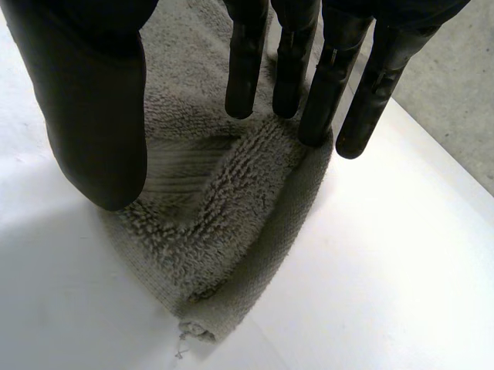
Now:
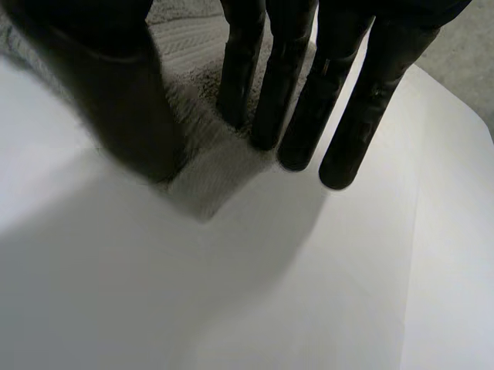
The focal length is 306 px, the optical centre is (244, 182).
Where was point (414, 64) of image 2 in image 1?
[479, 184]
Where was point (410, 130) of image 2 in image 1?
[488, 284]
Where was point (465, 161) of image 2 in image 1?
out of view
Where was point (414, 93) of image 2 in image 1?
[484, 226]
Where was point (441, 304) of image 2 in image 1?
out of view
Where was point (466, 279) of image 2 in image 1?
out of view
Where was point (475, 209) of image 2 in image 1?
out of view
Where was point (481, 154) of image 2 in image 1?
out of view
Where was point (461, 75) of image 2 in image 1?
out of view
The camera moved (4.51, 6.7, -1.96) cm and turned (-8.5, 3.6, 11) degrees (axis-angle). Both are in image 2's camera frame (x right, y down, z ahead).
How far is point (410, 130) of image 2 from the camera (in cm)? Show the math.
Same point in image 1: (488, 284)
Lens distortion: small
Corrected for the turn = (488, 284) rotated by (8.5, -3.6, -11) degrees = (462, 190)
Shift in y = 190 − 130 = 60 px
Pixels from centre = 190 − 182 = 8 px
Depth = (focal length × move down − pixels from centre × move ahead) / shift = (306 × 6.7 − 8 × (-1.96)) / 60 = (2050.2 − (-15.68)) / 60 = 2065.88 / 60 = 34.4 cm
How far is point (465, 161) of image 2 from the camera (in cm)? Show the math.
Same point in image 1: out of view, so can't triangulate
Depth ≈ 36.3 cm
